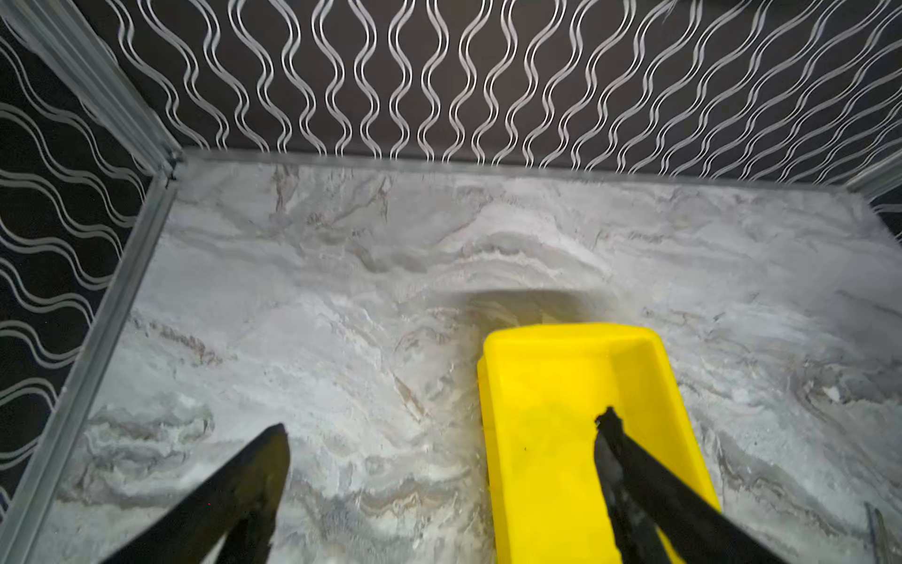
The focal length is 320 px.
Prompt: Measure how far the shallow yellow plastic bin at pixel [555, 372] is from the gripper's fingertips.
Response: Roughly 29.7 centimeters

